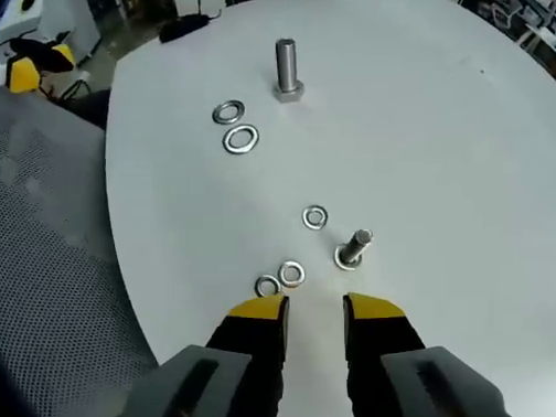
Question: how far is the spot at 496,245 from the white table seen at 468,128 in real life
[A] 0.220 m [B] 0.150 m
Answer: B

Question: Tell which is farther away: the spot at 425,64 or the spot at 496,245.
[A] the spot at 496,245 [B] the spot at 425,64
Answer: B

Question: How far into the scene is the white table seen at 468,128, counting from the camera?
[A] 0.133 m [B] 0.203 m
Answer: B

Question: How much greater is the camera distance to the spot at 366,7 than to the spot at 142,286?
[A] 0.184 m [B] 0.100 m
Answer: A

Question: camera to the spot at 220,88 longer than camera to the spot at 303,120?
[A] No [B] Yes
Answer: B

